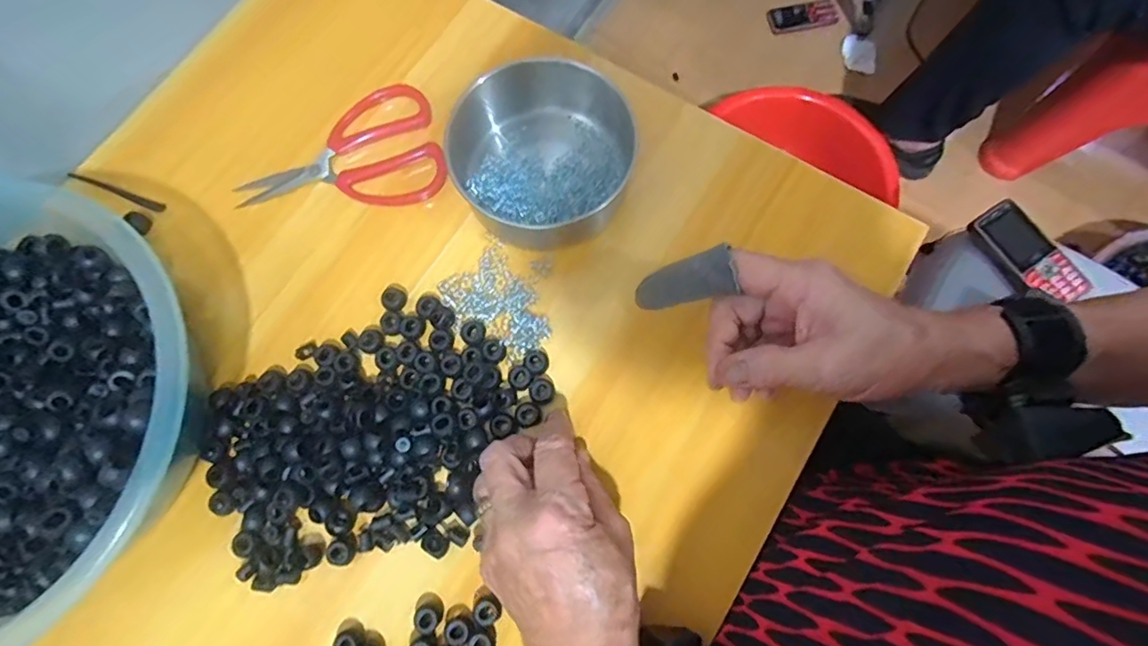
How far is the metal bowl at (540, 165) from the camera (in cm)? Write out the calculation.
Opposite edges: (444, 145), (638, 145)
Actual size across the view ≈ 14.0 cm
Apparent size = 638 - 444 = 194 px
Focal length ≈ 540 px
Distance from the camera = focal length × actual size / apparent size = 540 × 14.0 / 194 = 39.0 cm
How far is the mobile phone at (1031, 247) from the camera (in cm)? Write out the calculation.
Opposite edges: (985, 211), (1068, 301)
Actual size across the view ≈ 13.4 cm
Apparent size = √((1068 - 985)² + (301 - 211)²) = 122 px
Distance from the camera = focal length × actual size / apparent size = 540 × 13.4 / 122 = 59.3 cm
